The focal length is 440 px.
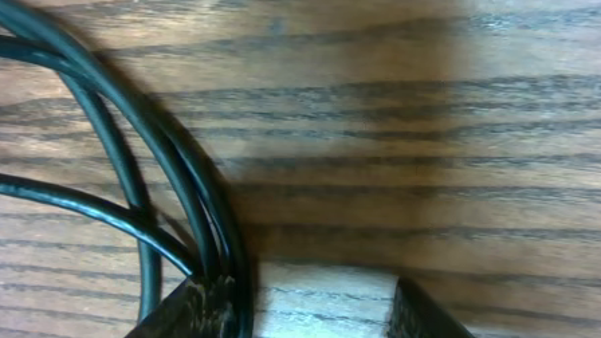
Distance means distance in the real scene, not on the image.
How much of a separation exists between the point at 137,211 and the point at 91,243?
0.058ft

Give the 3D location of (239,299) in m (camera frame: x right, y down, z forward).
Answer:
(-0.014, 0.030, 0.104)

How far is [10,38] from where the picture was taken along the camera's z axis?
100 mm

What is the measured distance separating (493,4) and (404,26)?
0.017 m

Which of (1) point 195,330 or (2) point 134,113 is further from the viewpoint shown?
(2) point 134,113

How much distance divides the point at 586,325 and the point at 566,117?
45 millimetres

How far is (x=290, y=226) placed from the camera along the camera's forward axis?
10.0 centimetres

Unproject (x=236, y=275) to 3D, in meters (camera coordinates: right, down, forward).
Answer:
(-0.015, 0.024, 0.103)

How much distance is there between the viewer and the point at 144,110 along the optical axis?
0.097 metres

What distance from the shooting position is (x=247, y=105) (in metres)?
0.094

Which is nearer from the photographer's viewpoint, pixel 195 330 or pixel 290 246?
pixel 195 330

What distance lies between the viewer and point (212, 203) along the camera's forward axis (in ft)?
0.325

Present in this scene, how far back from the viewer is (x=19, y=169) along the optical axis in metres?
0.111

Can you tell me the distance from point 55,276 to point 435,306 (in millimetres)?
96

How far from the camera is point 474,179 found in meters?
0.088

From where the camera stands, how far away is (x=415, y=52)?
8.4 centimetres

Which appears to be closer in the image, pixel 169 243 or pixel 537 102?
pixel 537 102

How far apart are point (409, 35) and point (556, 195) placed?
0.143ft

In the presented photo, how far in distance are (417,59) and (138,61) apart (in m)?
0.061

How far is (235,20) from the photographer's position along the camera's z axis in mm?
90

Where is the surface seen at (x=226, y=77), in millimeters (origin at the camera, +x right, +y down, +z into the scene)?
(-16, -20, 93)
